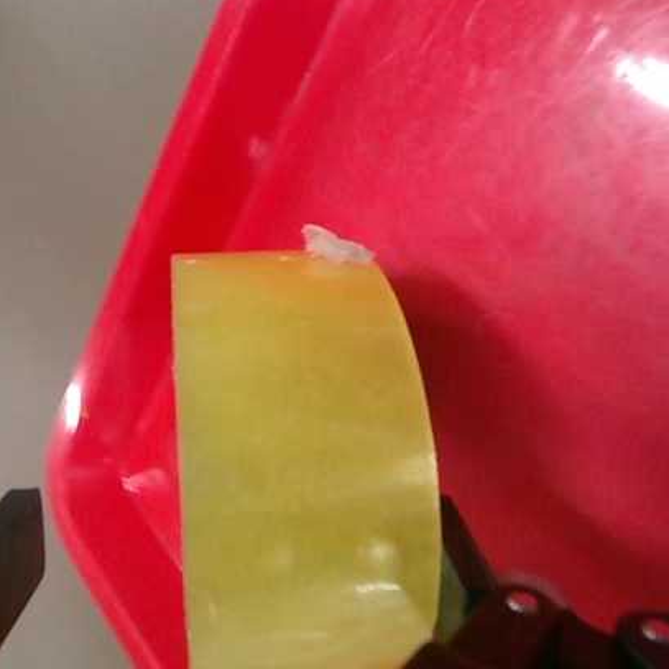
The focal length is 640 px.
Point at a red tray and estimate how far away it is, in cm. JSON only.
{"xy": [604, 207], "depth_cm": 16.4}
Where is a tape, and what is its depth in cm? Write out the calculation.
Pixel: (308, 439)
Opposite edges: (180, 466), (434, 455)
Span in pixels = √((434 − 180)² + (466 − 455)²) = 254 px
True span ≈ 4.9 cm
Depth = focal length × true span / span in pixels = 640 × 4.9 / 254 = 12.3 cm
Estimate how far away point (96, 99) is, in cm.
31.2
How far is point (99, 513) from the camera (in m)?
0.288
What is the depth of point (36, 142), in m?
0.348
